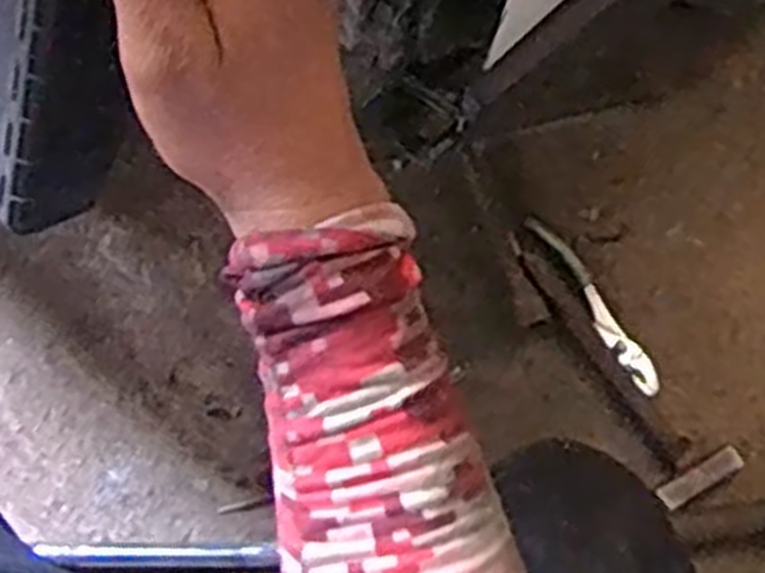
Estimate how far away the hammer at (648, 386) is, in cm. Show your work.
Opposite edges: (516, 254), (711, 489)
Actual size across the line of sight ≈ 27.6 cm
Size in the image = sqrt((711 - 516)^2 + (489 - 254)^2) = 305 px
Focal length ≈ 1030 px
Distance = focal length * actual size / size in the image = 1030 * 27.6 / 305 = 93.2 cm
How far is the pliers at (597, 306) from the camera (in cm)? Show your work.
Opposite edges: (531, 216), (657, 395)
Actual size across the line of sight ≈ 20.3 cm
Size in the image = sqrt((657 - 531)^2 + (395 - 216)^2) = 219 px
Distance = focal length * actual size / size in the image = 1030 * 20.3 / 219 = 95.5 cm
